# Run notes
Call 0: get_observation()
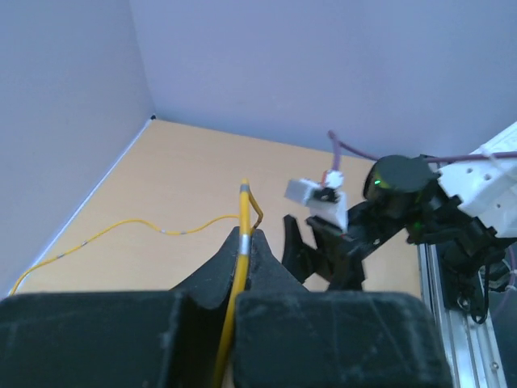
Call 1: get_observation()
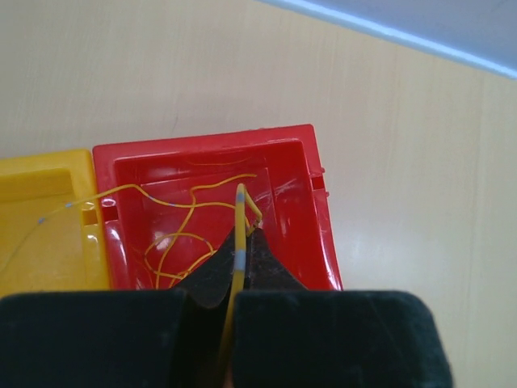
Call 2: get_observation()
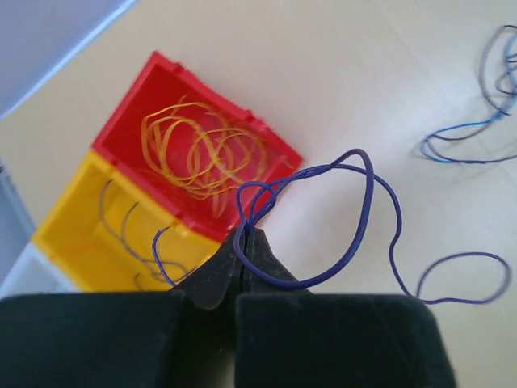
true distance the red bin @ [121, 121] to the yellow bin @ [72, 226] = 13.6cm
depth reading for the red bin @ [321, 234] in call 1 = 17.8cm
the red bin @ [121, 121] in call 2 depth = 32.4cm
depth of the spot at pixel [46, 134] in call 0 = 55.1cm
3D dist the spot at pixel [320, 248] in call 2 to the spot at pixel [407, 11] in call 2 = 27.4cm
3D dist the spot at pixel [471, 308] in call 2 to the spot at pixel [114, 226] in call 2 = 41.5cm
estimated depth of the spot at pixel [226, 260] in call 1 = 10.0cm
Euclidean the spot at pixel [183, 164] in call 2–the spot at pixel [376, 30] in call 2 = 26.4cm
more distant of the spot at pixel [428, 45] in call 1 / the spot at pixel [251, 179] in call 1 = the spot at pixel [428, 45] in call 1
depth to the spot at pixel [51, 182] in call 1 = 16.8cm
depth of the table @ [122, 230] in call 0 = 63.9cm
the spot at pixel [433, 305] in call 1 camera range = 27.8cm
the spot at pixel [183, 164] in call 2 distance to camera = 37.9cm
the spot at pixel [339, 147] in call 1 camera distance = 27.1cm
